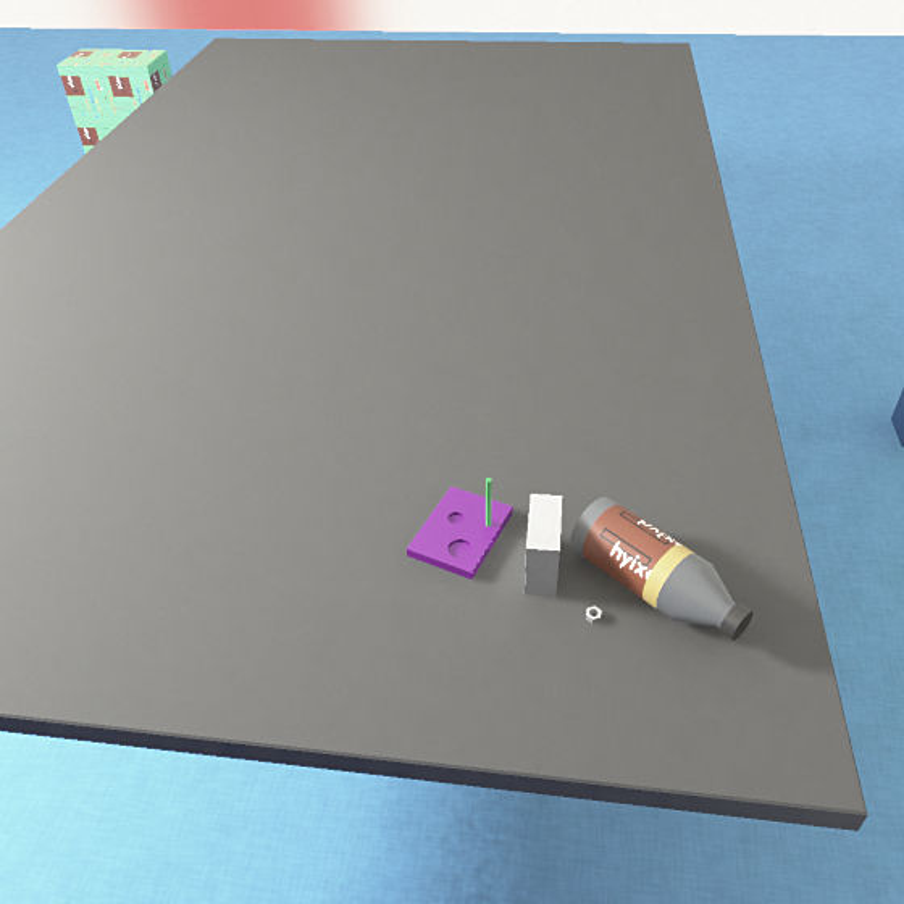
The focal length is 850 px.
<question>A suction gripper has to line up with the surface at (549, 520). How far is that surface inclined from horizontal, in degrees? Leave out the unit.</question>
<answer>0</answer>
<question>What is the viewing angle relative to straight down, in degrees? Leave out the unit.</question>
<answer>48</answer>
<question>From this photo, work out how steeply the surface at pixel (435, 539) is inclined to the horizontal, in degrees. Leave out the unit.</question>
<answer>0</answer>
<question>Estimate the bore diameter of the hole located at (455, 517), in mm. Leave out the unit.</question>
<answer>16</answer>
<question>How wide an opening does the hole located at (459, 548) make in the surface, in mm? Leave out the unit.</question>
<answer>24</answer>
